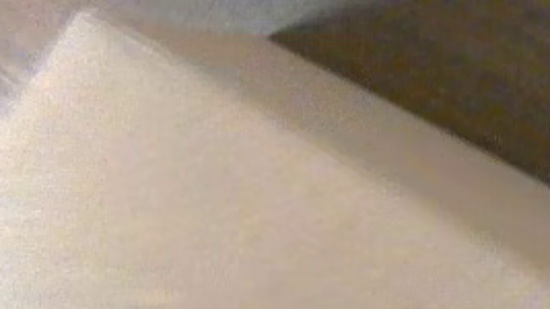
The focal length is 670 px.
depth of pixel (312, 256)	0.168 meters
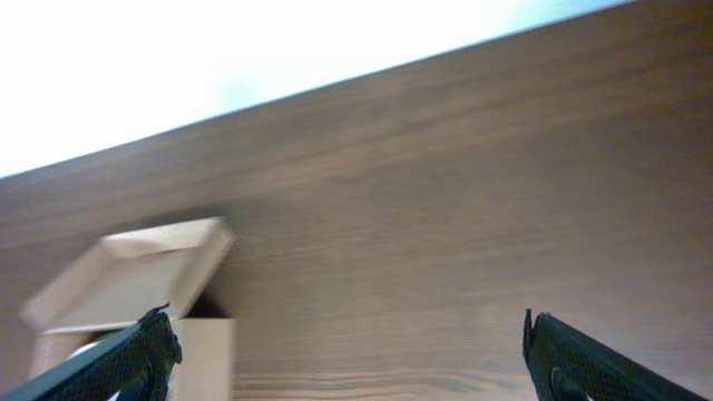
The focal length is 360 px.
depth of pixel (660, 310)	0.352 meters
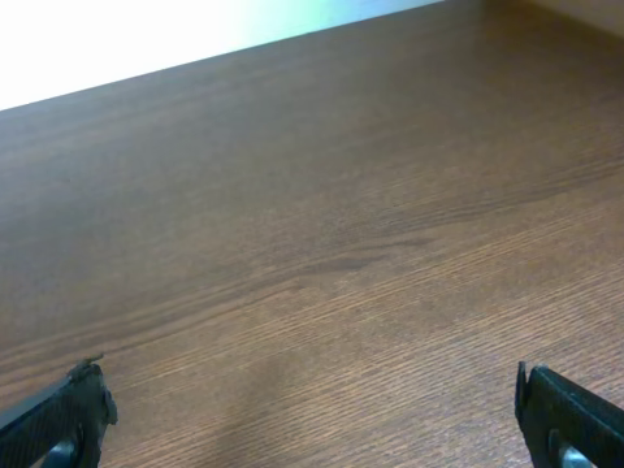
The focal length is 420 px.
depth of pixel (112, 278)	0.307 meters
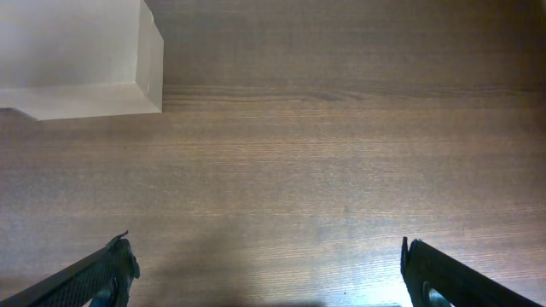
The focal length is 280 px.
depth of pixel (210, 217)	0.400 meters
